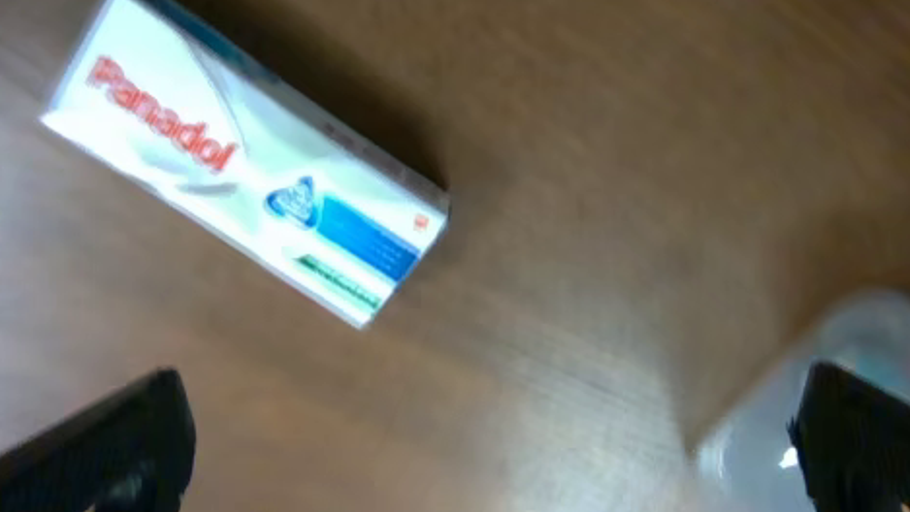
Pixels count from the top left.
Judging by the image, how wide do you think the white red-lettered box is in cm? Format: JSON
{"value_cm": 5}

What is the longest dimension of the white red-lettered box in cm? Format: JSON
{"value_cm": 12}

